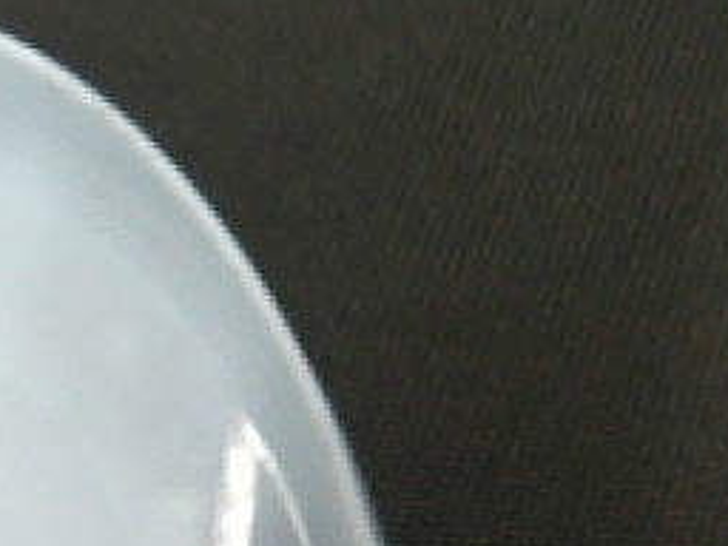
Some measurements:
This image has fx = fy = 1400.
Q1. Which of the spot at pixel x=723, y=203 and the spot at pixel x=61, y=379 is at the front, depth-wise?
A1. the spot at pixel x=61, y=379

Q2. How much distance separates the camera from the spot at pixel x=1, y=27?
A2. around 10.6 inches

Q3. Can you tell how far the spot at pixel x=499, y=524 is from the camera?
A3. around 9.2 inches

